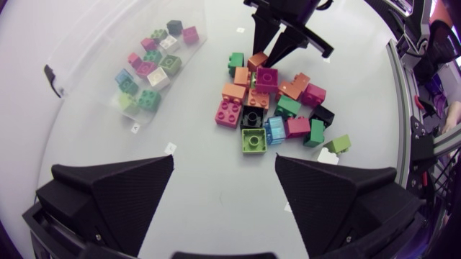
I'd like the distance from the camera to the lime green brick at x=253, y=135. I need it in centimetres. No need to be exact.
22 cm or so.
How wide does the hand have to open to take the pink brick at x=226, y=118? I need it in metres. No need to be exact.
The pink brick at x=226, y=118: about 0.03 m.
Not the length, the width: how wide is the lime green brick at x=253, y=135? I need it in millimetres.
33 mm
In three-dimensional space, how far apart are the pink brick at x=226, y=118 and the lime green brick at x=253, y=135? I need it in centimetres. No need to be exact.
Close to 5 cm.
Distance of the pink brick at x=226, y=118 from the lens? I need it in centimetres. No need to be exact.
About 23 cm from the camera.
